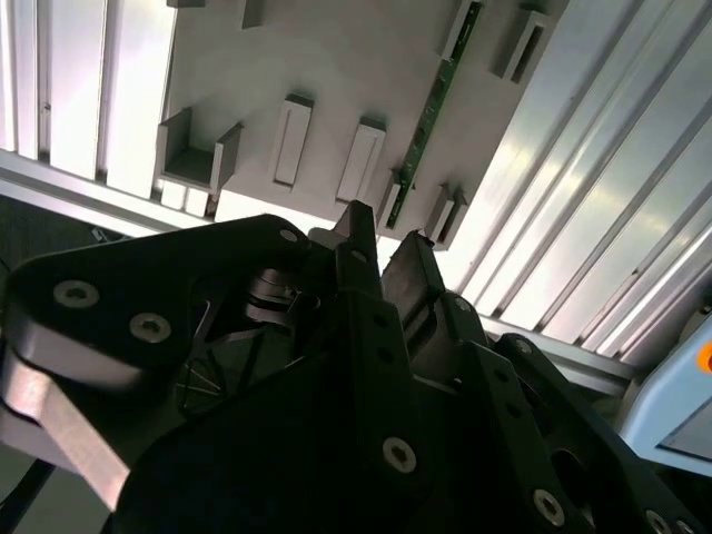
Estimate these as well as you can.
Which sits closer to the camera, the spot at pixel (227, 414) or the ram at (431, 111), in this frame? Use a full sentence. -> From the camera's viewpoint, the closer of the spot at pixel (227, 414) and the ram at (431, 111) is the spot at pixel (227, 414).
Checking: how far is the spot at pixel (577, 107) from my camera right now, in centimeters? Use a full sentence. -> Looking through the camera, the spot at pixel (577, 107) is about 27.3 centimeters away.
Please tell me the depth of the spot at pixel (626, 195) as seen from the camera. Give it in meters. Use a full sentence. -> Seen from the camera, the spot at pixel (626, 195) lies at a depth of 0.301 meters.
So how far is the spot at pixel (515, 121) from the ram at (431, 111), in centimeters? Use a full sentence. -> Between the spot at pixel (515, 121) and the ram at (431, 111), the distance is 6.0 centimeters.
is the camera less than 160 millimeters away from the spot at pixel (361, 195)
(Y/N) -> N
